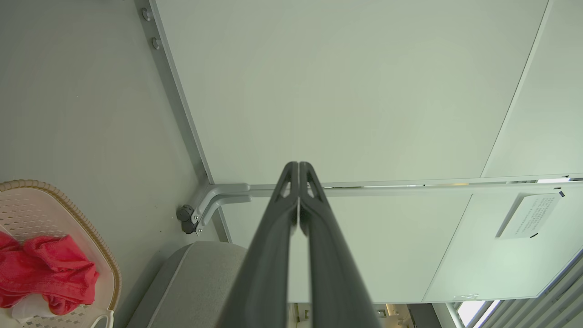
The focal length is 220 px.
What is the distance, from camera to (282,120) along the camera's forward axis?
81.3 centimetres

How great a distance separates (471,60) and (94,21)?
3.428 ft

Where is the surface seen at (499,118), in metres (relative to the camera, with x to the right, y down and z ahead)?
(0.719, -0.132, 0.751)

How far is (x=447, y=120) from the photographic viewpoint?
0.771m

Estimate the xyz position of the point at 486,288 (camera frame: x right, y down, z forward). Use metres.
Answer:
(1.218, 0.836, 1.337)

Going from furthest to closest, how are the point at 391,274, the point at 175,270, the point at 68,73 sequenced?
the point at 391,274
the point at 175,270
the point at 68,73

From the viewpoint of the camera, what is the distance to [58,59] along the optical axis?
1.438 feet

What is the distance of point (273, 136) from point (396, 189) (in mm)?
570

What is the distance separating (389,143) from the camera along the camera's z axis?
2.757ft

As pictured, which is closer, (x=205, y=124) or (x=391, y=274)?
(x=205, y=124)

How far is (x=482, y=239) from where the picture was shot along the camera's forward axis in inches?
42.90

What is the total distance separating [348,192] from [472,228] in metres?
0.649

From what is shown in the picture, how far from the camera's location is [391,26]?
2.067ft

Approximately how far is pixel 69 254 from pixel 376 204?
100.6 cm

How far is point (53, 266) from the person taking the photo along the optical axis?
31.8cm

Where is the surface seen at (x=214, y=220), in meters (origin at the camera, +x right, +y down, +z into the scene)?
(-0.396, 0.327, 1.122)

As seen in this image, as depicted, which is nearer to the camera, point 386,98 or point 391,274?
point 386,98

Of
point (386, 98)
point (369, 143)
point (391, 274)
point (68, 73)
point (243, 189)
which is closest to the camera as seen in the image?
point (68, 73)

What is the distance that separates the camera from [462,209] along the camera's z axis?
987mm

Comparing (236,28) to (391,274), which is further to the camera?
(391,274)

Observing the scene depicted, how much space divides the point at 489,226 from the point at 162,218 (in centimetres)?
143.1

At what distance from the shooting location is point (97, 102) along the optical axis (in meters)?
0.530

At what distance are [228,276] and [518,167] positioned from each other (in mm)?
1142
